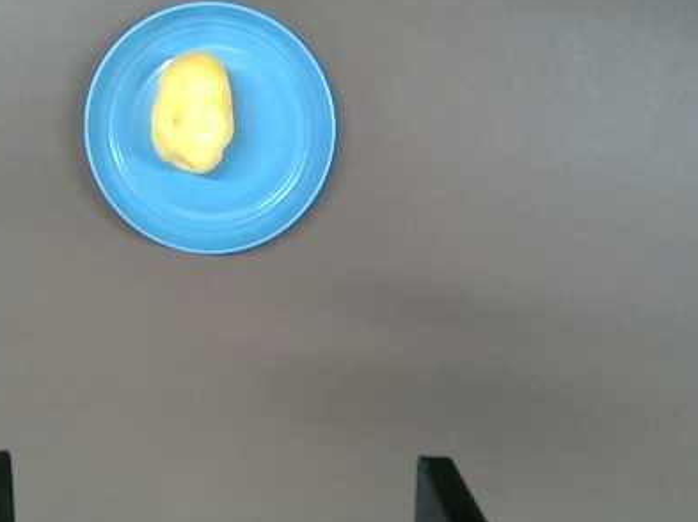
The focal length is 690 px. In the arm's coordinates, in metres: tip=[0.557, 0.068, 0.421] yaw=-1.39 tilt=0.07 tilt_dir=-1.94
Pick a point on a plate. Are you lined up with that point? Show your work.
Plate: at (228, 210)
Spot straight below the gripper: (217, 219)
Error right in the image: about 0.009 m
Error up in the image: about 0.007 m
Image right, in the arm's axes = (cos(yaw), sin(yaw)) = (cos(-1.39), sin(-1.39)) = (0.180, -0.984)
Image up, in the arm's axes = (-sin(yaw), cos(yaw)) = (0.984, 0.180)
Move = error right * image right + error up * image up = 0.009 * (0.180, -0.984) + 0.007 * (0.984, 0.180) = (0.009, -0.008) m
Goal = tip + move = (0.557, 0.068) + (0.009, -0.008) = (0.566, 0.060) m
Length of the move = sqrt(0.009^2 + (-0.008)^2) = 0.012 m
Lined up (within 0.02 m)? 0.012 < 0.02, so yes
